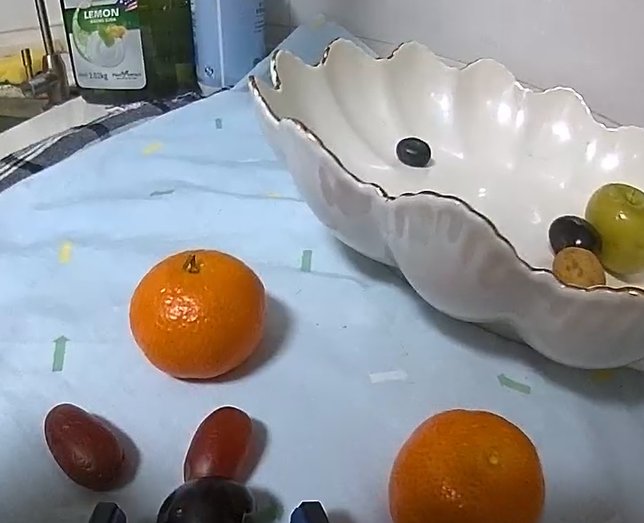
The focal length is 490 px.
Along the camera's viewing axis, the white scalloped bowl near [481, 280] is 14.7 cm out.
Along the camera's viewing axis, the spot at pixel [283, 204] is 25.1 cm out.
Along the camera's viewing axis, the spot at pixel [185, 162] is 29.0 cm out.
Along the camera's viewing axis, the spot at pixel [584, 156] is 31.2 cm out.
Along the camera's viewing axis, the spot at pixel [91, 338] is 16.8 cm out.
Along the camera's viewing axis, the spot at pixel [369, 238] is 17.8 cm out.
